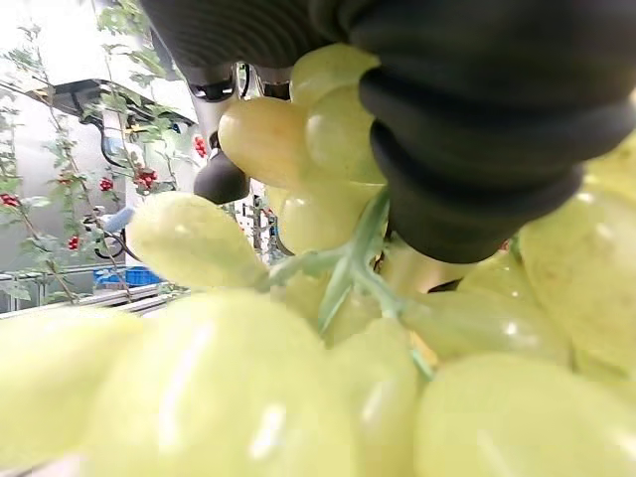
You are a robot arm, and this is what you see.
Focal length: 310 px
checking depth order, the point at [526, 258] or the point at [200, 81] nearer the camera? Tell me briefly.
The point at [526, 258] is the nearer one.
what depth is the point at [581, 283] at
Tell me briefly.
It's 63 millimetres away.
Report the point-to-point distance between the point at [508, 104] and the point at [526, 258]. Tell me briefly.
It's about 37 millimetres.
